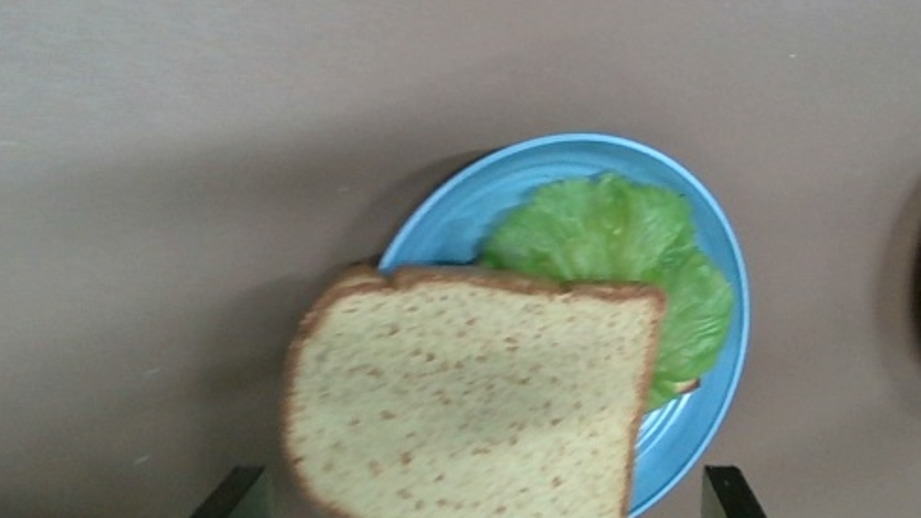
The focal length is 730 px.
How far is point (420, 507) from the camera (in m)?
0.30
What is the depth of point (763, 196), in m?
0.40
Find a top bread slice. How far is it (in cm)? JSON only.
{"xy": [464, 404], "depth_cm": 29.7}
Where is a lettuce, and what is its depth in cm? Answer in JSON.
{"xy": [607, 226], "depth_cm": 33.7}
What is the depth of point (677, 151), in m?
0.38
